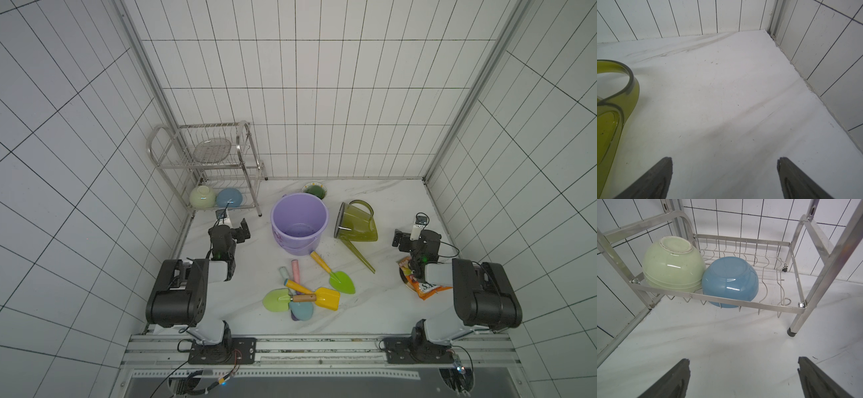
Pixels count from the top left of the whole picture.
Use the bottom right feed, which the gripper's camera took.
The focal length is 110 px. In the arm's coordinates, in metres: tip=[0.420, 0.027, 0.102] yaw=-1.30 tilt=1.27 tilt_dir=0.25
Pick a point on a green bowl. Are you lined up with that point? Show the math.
Green bowl: at (673, 268)
Where the gripper would land if lowered vertically: (735, 385)
Gap right in the picture ≈ -0.104 m
Gap up in the picture ≈ 0.121 m
Picture right, in the arm's axes = (cos(yaw), sin(yaw)) = (cos(-1.30), sin(-1.30)) = (0.267, -0.964)
Picture up, in the arm's axes = (-sin(yaw), cos(yaw)) = (0.964, 0.267)
Move = gap right × picture right + gap up × picture up = -0.104 × (0.267, -0.964) + 0.121 × (0.964, 0.267) = (0.089, 0.133) m
Target = tip + move = (0.420, 0.027) + (0.089, 0.133) = (0.509, 0.160) m
Length of the move = √(0.089² + 0.133²) = 0.160 m
Lined up (within 0.02 m)? 0.160 ≥ 0.02, so no
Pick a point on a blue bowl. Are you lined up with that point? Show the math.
Blue bowl: at (730, 279)
Where the gripper would land if lowered vertically: (735, 385)
Gap right in the picture ≈ -0.015 m
Gap up in the picture ≈ 0.113 m
Picture right, in the arm's axes = (cos(yaw), sin(yaw)) = (cos(-1.30), sin(-1.30)) = (0.267, -0.964)
Picture up, in the arm's axes = (-sin(yaw), cos(yaw)) = (0.964, 0.267)
Move = gap right × picture right + gap up × picture up = -0.015 × (0.267, -0.964) + 0.113 × (0.964, 0.267) = (0.105, 0.045) m
Target = tip + move = (0.420, 0.027) + (0.105, 0.045) = (0.525, 0.072) m
Length of the move = √(0.105² + 0.045²) = 0.114 m
Lined up (within 0.02 m)? 0.114 ≥ 0.02, so no
